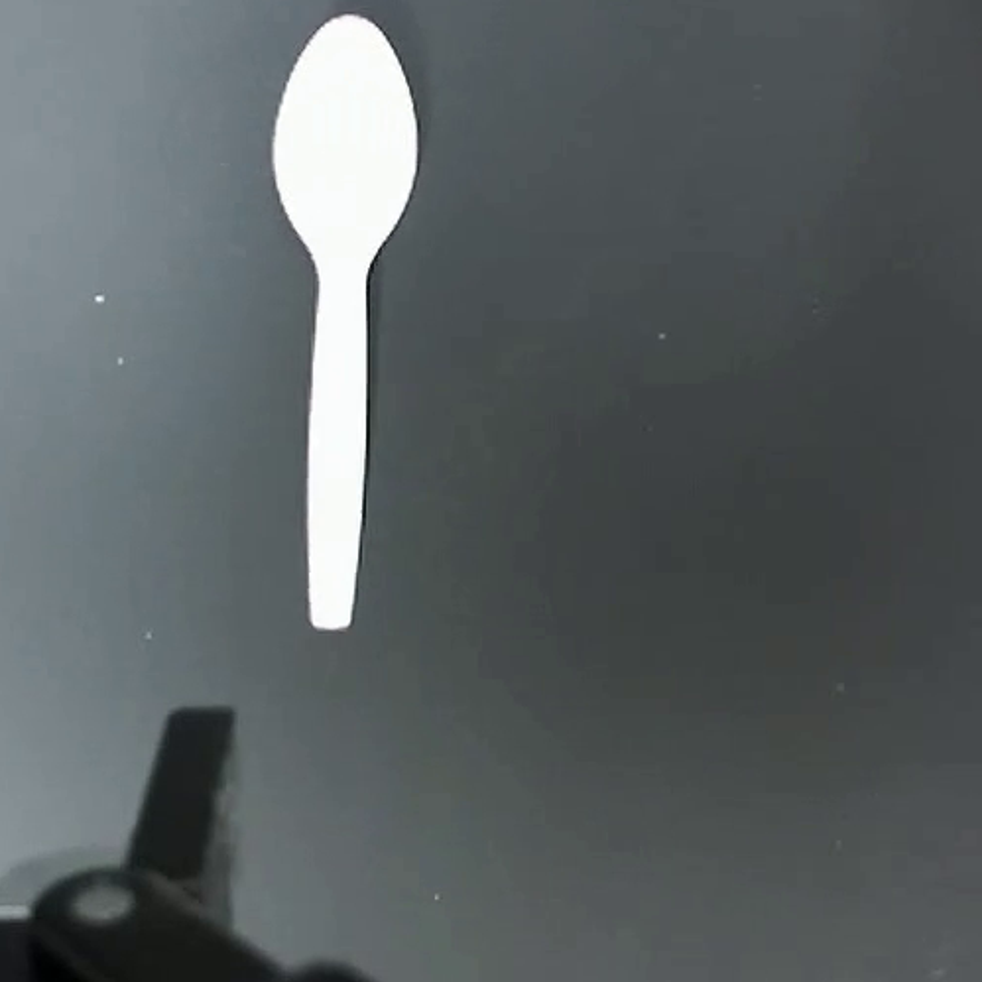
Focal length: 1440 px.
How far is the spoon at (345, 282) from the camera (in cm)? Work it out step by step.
True size ≈ 14.7 cm
Edges: (345, 14), (345, 628)
Size in the image = 628 - 14 = 614 px
Depth = focal length * true size / size in the image = 1440 * 14.7 / 614 = 34.5 cm
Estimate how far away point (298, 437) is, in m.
0.356
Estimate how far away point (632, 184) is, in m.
0.340
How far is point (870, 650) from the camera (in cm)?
38.9
